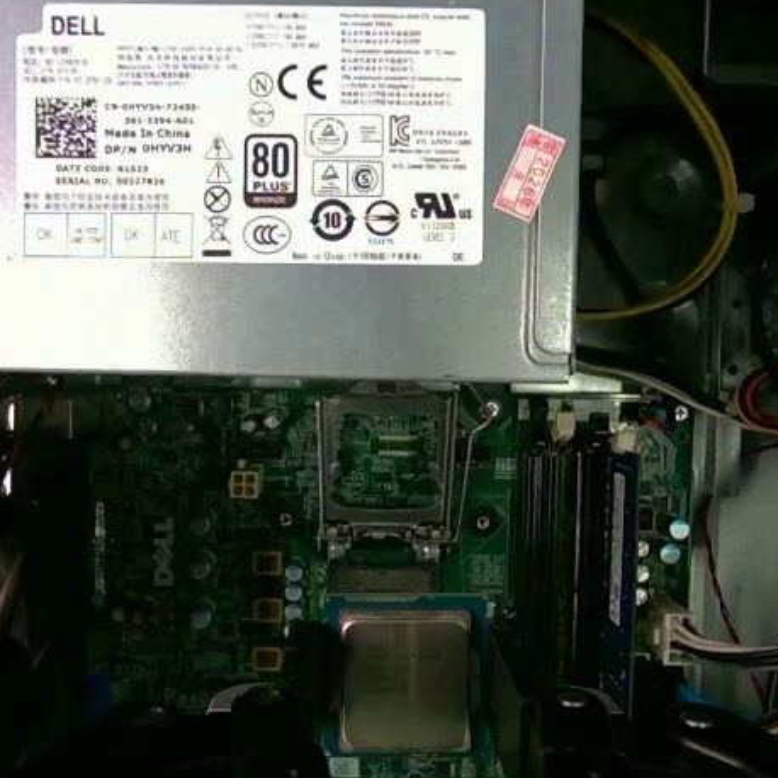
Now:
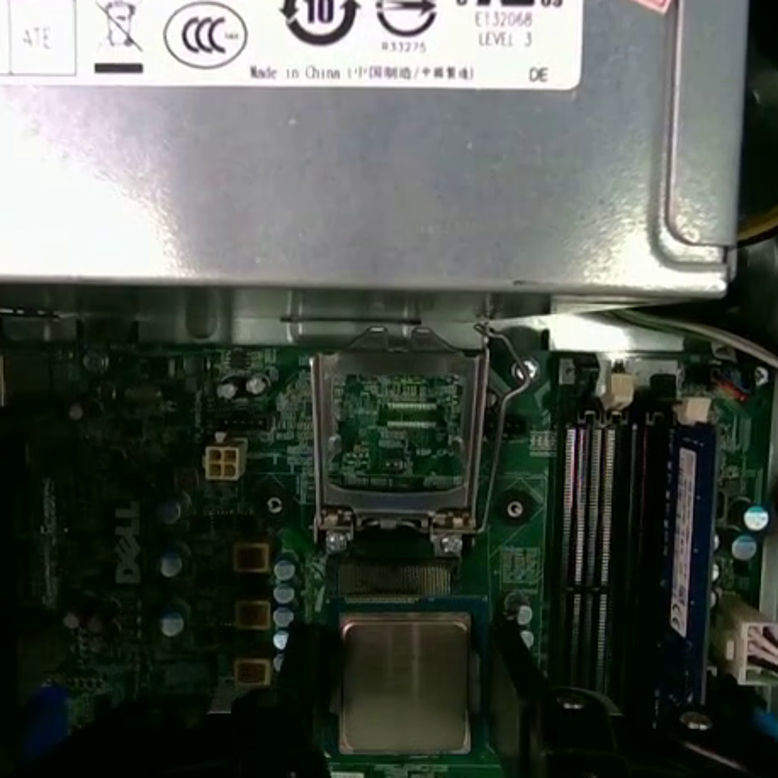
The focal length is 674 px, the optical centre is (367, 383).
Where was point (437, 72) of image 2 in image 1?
[400, 255]
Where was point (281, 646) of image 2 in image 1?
[290, 638]
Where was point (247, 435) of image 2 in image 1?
[263, 462]
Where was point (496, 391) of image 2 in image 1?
[466, 426]
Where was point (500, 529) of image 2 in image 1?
[471, 539]
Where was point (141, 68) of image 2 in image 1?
[230, 253]
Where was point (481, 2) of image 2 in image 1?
[425, 216]
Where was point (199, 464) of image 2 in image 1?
[225, 486]
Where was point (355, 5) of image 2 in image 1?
[353, 218]
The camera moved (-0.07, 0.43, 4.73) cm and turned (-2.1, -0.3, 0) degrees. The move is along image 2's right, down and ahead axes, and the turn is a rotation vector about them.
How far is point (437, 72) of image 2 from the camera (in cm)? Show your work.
In image 1: (400, 255)
Lens distortion: small
With the camera's turn undone = (400, 255) rotated by (2.1, 0.3, 0) degrees = (404, 229)
Disparity in y = 229 − 72 = 157 px
Pixels from centre = 229 − 383 = -154 px
Depth = (focal length × move down − pixels from centre × move ahead) ÷ disparity = (674 × 0.43 − (-154) × 4.73) ÷ 157 = (289.82 − (-728.42)) ÷ 157 = 1018.24 ÷ 157 = 6.5 cm
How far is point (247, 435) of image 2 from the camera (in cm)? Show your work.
In image 1: (263, 462)
Lens distortion: small
With the camera's turn undone = (263, 462) rotated by (2.1, 0.3, 0) degrees = (267, 437)
Disparity in x = 267 − 247 = 20 px
Pixels from centre = 267 − 367 = -100 px
Depth = (focal length × move right − pixels from centre × move ahead) ÷ disparity = (674 × (-0.07) − (-100) × 4.73) ÷ 20 = (-47.18 − (-473)) ÷ 20 = 425.82 ÷ 20 = 21.3 cm
